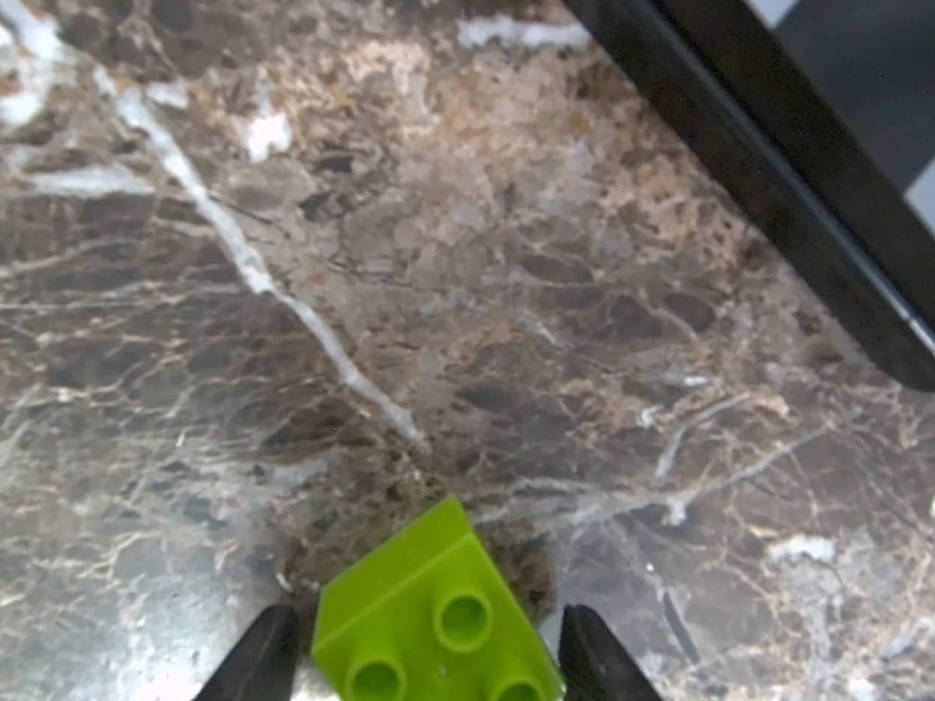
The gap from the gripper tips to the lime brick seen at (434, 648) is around 1.3 centimeters.
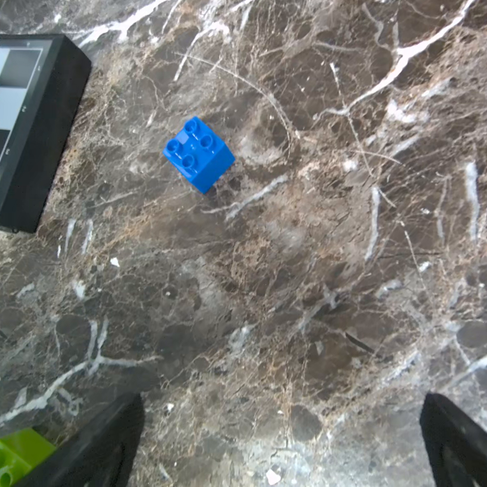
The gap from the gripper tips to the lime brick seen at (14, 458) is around 17.8 centimeters.
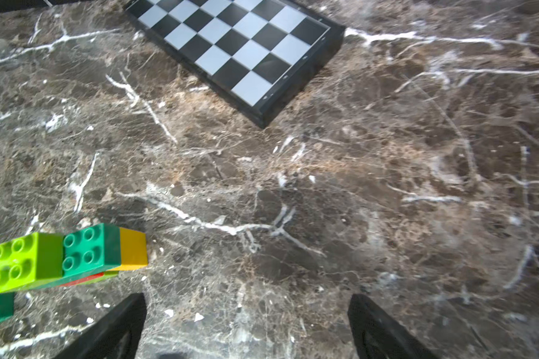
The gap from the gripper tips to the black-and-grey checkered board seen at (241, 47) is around 25.2 centimeters.
